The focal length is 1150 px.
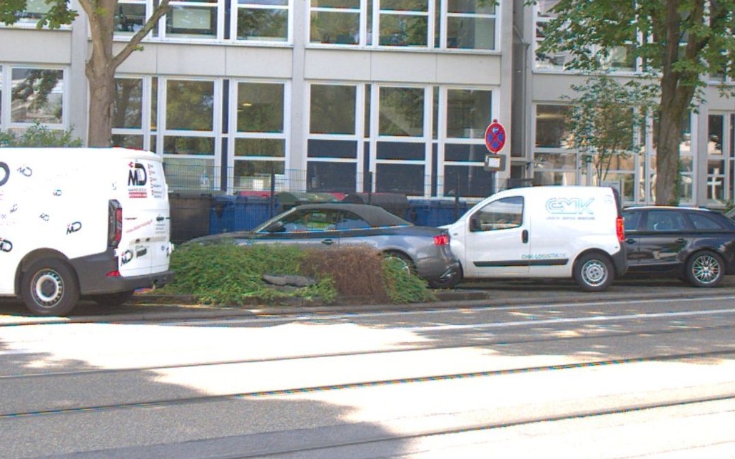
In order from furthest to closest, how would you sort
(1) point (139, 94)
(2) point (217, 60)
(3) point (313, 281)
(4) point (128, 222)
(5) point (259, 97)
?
(1) point (139, 94) → (5) point (259, 97) → (2) point (217, 60) → (3) point (313, 281) → (4) point (128, 222)

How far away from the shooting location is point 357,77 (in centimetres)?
2968

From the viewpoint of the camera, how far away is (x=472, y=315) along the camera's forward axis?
46.1 ft

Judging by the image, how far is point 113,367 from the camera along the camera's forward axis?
888 centimetres

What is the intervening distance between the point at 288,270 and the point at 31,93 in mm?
18184

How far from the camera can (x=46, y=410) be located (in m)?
7.01

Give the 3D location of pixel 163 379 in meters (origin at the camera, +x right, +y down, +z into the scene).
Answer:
(-1.52, 1.06, 8.51)

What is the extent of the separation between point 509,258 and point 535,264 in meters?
0.44

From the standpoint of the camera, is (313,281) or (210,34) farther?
(210,34)

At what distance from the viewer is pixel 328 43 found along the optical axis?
29.4 meters

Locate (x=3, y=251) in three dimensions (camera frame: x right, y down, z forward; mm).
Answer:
(-4291, 253, 13319)

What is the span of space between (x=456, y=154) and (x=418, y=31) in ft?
10.7

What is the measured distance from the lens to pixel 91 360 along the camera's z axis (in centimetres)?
926

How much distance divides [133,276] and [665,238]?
38.4 ft

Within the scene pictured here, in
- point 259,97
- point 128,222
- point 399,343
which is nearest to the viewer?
point 399,343

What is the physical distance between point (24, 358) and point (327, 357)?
2.50 meters

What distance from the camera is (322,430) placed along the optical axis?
22.5 feet

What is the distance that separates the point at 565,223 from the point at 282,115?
13.5 m

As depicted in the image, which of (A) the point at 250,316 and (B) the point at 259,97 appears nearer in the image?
(A) the point at 250,316

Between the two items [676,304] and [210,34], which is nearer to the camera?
[676,304]

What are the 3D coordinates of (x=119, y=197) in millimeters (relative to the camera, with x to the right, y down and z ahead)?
(-2850, -352, 13088)

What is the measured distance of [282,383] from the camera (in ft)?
27.4

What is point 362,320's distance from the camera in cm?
1324
